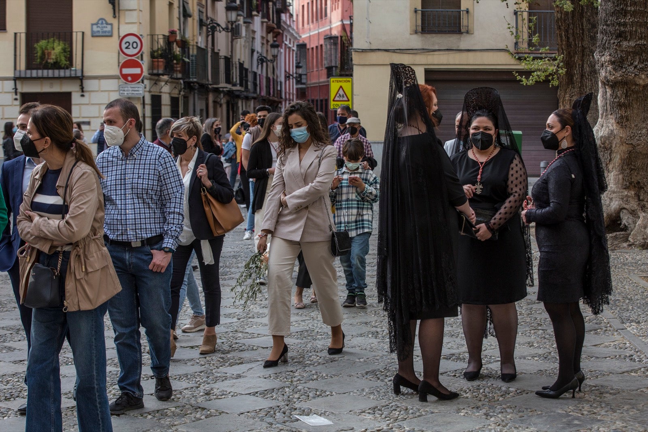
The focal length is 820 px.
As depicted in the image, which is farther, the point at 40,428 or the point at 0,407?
the point at 0,407

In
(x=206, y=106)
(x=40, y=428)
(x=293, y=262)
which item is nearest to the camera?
(x=40, y=428)

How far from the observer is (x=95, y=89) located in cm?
2630

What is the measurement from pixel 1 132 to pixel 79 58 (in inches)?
132

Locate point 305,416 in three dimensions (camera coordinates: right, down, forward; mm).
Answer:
(-110, 1199, 4934)

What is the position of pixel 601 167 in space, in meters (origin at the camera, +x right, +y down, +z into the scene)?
(1.83, -0.32, 5.42)

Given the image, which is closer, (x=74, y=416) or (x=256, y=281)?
(x=74, y=416)

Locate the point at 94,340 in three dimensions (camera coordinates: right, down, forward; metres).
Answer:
(-1.13, 0.61, 4.06)

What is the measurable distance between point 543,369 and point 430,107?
2.08 m

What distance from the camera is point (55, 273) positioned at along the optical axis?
396 cm

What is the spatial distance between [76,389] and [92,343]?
27 cm

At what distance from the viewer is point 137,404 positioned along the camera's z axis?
16.6 ft

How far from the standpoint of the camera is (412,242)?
516cm

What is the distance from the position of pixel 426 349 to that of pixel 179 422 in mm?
1581

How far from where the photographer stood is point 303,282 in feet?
27.0

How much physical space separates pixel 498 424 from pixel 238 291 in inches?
204

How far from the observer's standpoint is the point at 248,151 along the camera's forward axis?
1192 centimetres

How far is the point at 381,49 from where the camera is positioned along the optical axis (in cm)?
2741

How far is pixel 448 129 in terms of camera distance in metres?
27.5

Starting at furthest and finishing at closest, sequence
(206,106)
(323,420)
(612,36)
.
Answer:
(206,106) → (612,36) → (323,420)

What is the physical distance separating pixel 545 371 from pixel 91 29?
915 inches

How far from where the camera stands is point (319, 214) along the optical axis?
6305 mm
